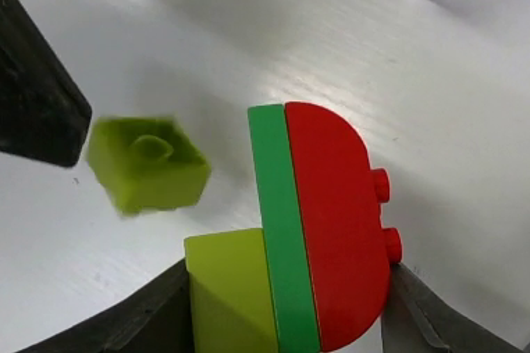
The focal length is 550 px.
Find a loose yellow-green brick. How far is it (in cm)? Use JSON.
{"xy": [145, 163], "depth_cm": 19.4}
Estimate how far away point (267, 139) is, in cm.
13.7
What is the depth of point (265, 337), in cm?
12.5
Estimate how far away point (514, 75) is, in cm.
21.6
